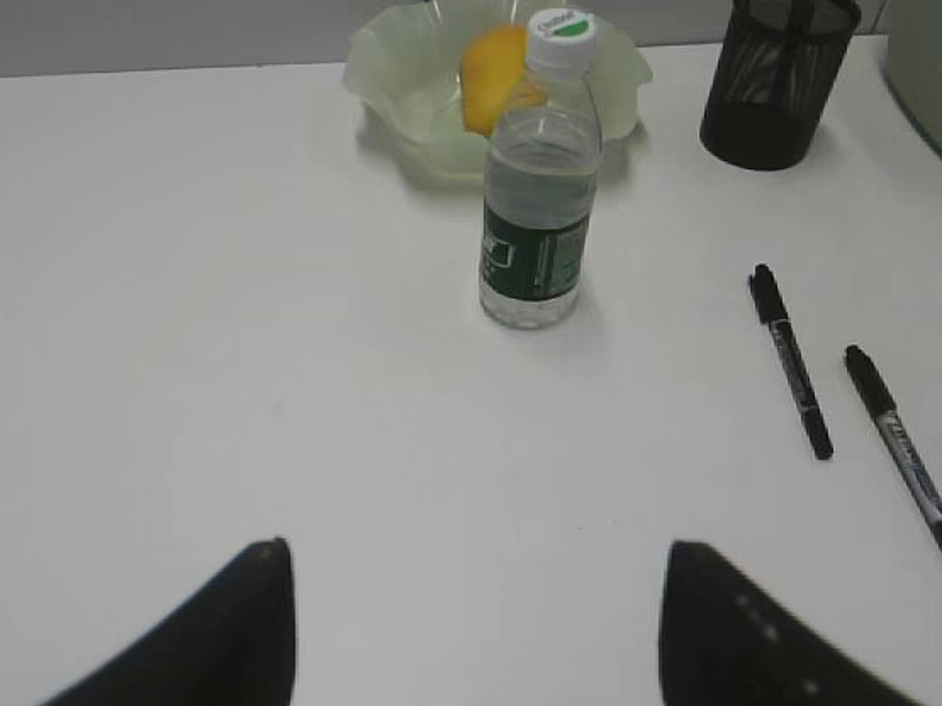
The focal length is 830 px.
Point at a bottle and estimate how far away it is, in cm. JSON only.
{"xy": [545, 153], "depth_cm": 40.4}
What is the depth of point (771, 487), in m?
0.42
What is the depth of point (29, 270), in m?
0.51
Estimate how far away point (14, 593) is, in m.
0.38
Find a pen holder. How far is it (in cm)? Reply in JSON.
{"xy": [783, 51], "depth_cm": 54.4}
